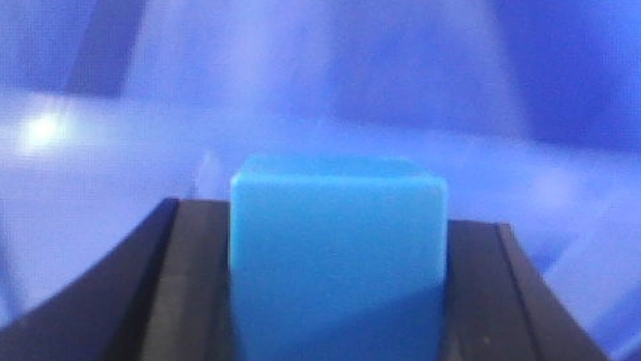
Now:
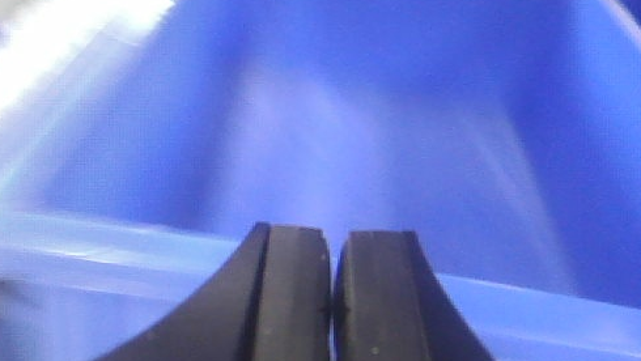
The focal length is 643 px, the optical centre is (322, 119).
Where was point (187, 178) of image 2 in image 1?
[108, 15]
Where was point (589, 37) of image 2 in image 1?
out of view
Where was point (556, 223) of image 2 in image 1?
[505, 50]
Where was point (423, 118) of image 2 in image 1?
out of view
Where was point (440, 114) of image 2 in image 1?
out of view
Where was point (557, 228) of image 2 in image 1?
[506, 56]
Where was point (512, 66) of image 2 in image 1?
out of view
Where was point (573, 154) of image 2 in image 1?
out of view
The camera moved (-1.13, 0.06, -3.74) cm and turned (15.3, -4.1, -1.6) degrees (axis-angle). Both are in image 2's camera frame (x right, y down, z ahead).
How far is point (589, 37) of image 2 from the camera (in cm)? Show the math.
In image 1: out of view, so can't triangulate
Depth ≈ 56.1 cm
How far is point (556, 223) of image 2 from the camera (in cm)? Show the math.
In image 1: (505, 50)
Lens distortion: small
Corrected for the turn = (505, 50) rotated by (-15.3, 4.1, 1.6) degrees = (557, 229)
Parallax in y = 229 − 223 = 6 px, too small to triangulate
Depth ≈ 55.7 cm
